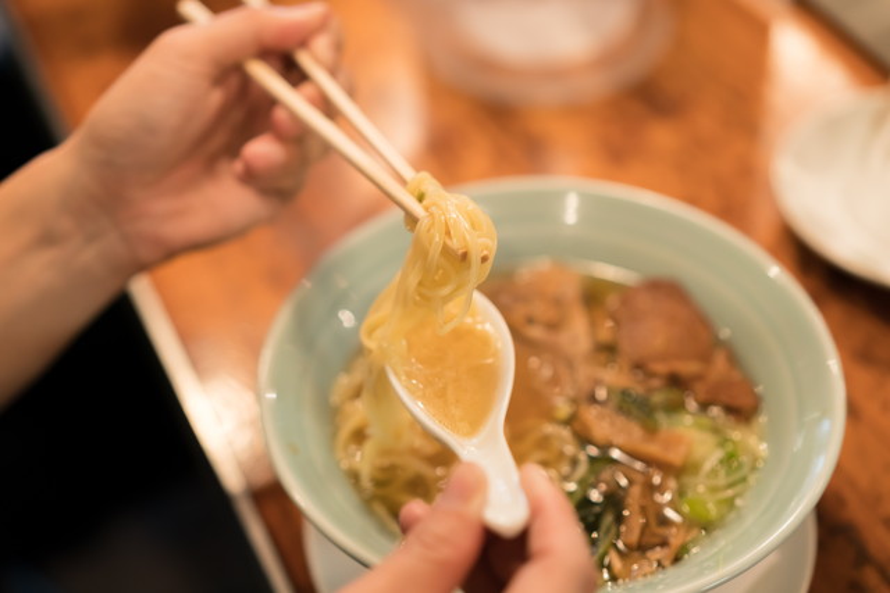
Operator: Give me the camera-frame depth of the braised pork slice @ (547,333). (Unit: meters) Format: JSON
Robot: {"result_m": 0.566}
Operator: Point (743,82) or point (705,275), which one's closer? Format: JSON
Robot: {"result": "point (705,275)"}
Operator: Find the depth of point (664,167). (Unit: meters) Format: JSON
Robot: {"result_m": 0.674}
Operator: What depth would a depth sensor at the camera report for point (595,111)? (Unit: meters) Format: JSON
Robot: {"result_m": 0.716}
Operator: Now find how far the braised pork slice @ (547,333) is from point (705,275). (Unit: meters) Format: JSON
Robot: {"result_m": 0.073}
